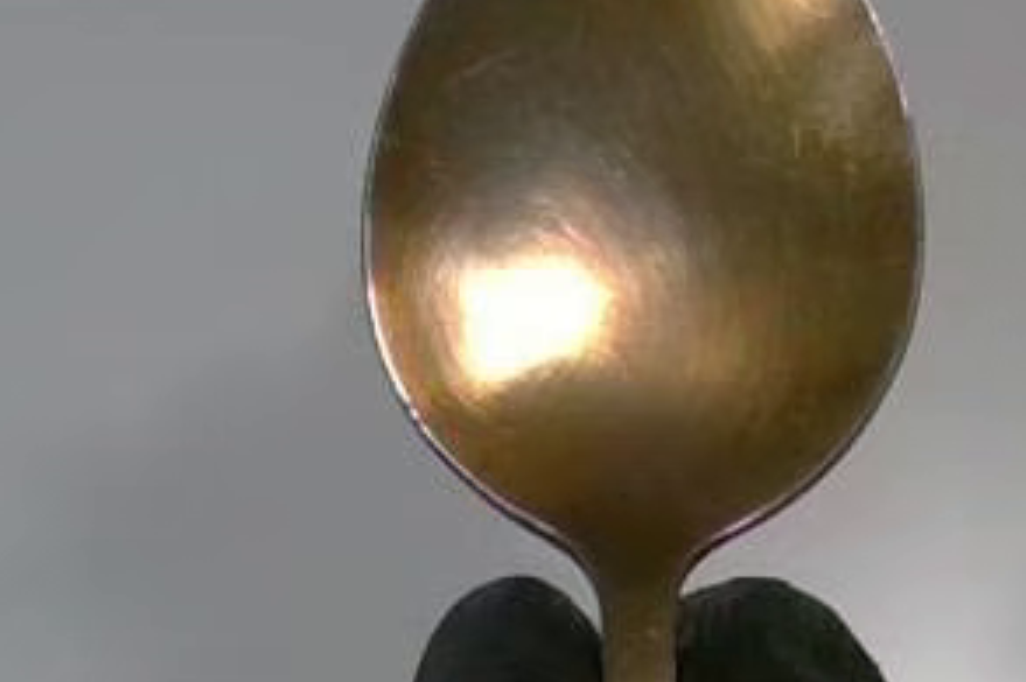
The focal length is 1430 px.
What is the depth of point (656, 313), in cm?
10.5
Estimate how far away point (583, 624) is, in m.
0.104
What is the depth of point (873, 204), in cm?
10.6
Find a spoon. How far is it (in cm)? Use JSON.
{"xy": [635, 197], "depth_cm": 10.6}
